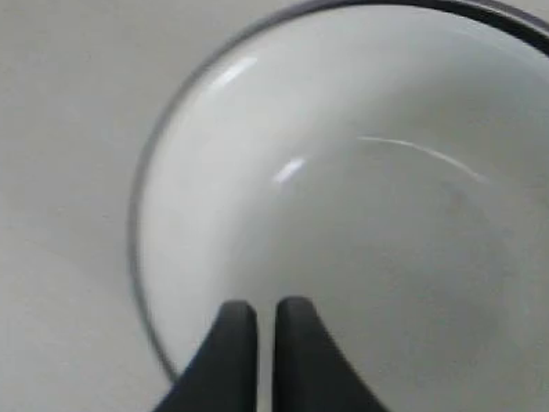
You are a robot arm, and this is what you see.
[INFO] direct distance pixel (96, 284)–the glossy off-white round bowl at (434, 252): 128 mm
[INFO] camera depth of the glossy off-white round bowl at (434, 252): 232 mm
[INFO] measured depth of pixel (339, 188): 243 mm
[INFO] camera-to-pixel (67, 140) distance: 292 mm
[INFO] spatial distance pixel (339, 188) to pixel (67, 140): 125 mm
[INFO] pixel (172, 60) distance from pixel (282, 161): 89 mm
